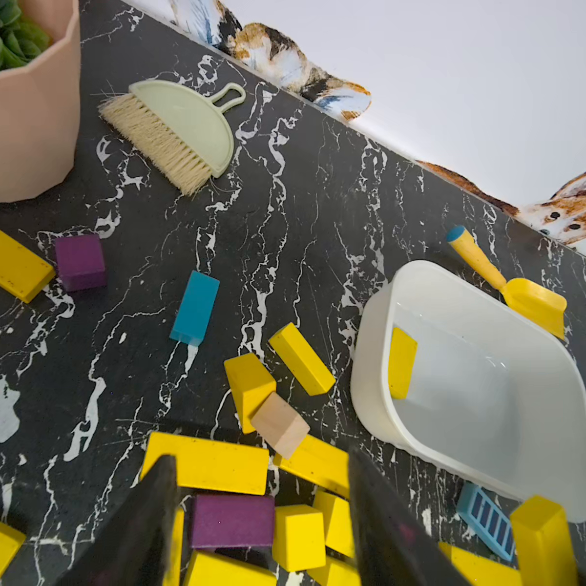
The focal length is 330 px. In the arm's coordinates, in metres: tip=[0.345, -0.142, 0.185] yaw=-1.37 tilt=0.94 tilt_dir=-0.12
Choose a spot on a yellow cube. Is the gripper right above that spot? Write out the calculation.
Yellow cube: pixel (298, 536)
Going straight down, the gripper lands at: (173, 451)
Gap right in the image ≈ 0.084 m
Gap up in the image ≈ -0.051 m
Image right, in the arm's axes = (cos(yaw), sin(yaw)) = (cos(-1.37), sin(-1.37)) = (0.199, -0.980)
Image up, in the arm's axes = (-sin(yaw), cos(yaw)) = (0.980, 0.199)
Move = gap right * image right + gap up * image up = 0.084 * (0.199, -0.980) + (-0.051) * (0.980, 0.199) = (-0.033, -0.092) m
Target = tip + move = (0.345, -0.142) + (-0.033, -0.092) = (0.312, -0.234) m
Length of the move = sqrt((-0.033)^2 + (-0.092)^2) = 0.098 m
Lined up (within 0.02 m)? 0.098 >= 0.02, so no
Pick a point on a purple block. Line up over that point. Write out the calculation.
Purple block: pixel (231, 520)
Going straight down, the gripper lands at: (173, 451)
Gap right in the image ≈ 0.041 m
Gap up in the image ≈ -0.041 m
Image right, in the arm's axes = (cos(yaw), sin(yaw)) = (cos(-1.37), sin(-1.37)) = (0.199, -0.980)
Image up, in the arm's axes = (-sin(yaw), cos(yaw)) = (0.980, 0.199)
Move = gap right * image right + gap up * image up = 0.041 * (0.199, -0.980) + (-0.041) * (0.980, 0.199) = (-0.032, -0.048) m
Target = tip + move = (0.345, -0.142) + (-0.032, -0.048) = (0.313, -0.190) m
Length of the move = sqrt((-0.032)^2 + (-0.048)^2) = 0.058 m
Lined up to begin with (within 0.02 m)? 0.058 >= 0.02, so no
